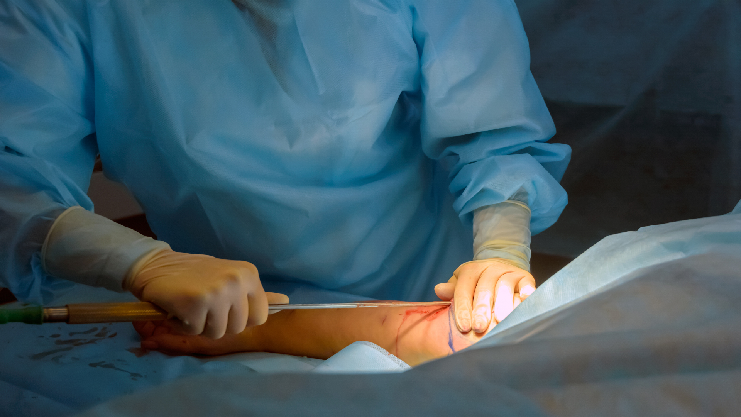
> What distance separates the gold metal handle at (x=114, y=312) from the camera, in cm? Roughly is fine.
55 cm
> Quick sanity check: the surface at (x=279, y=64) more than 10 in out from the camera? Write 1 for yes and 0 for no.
1
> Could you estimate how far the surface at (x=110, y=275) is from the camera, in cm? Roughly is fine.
66 cm
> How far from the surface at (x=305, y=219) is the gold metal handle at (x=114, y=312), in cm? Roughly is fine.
29 cm
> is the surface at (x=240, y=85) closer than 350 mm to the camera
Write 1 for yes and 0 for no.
0
